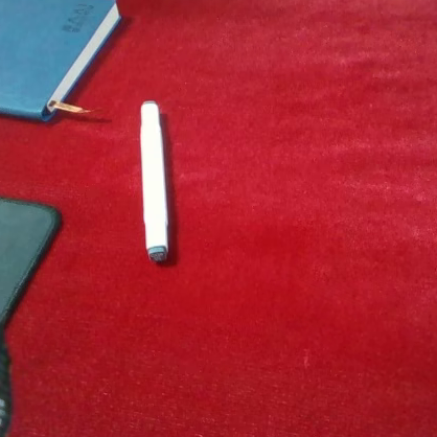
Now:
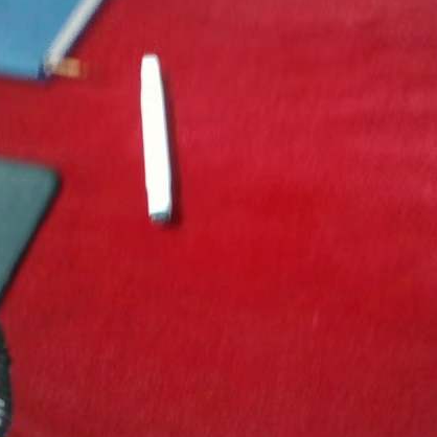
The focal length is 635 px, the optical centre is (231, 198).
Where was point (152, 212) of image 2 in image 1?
[149, 251]
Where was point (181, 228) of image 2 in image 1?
[176, 267]
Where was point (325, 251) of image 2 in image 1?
[316, 290]
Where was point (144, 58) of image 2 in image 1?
[145, 99]
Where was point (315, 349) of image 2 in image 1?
[305, 389]
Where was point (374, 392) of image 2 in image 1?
[363, 432]
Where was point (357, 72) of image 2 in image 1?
[349, 114]
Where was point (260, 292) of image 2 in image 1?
[252, 331]
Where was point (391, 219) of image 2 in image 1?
[381, 259]
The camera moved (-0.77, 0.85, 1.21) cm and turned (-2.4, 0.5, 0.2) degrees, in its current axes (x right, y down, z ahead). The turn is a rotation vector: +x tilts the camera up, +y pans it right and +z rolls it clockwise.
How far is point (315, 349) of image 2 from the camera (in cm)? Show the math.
Match in image 1: (305, 389)
Lens distortion: small
Corrected for the turn = (305, 389) rotated by (2.4, -0.5, -0.2) degrees = (299, 360)
Parallax in x = 299 − 315 = -16 px
Pixels from centre = 299 − 231 = 68 px
Depth = (focal length × move right − pixels from centre × move ahead) ÷ parallax = (635 × (-0.77) − 68 × 1.21) ÷ (-16) = (-488.95 − 82.28) ÷ (-16) = -571.23 ÷ (-16) = 35.7 cm
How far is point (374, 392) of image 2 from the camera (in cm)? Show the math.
Match in image 1: (363, 432)
Lens distortion: small
Corrected for the turn = (363, 432) rotated by (2.4, -0.5, -0.2) degrees = (356, 401)
Parallax in x = 356 − 374 = -18 px
Pixels from centre = 356 − 231 = 125 px
Depth = (focal length × move right − pixels from centre × move ahead) ÷ parallax = (635 × (-0.77) − 125 × 1.21) ÷ (-18) = (-488.95 − 151.25) ÷ (-18) = -640.2 ÷ (-18) = 35.6 cm
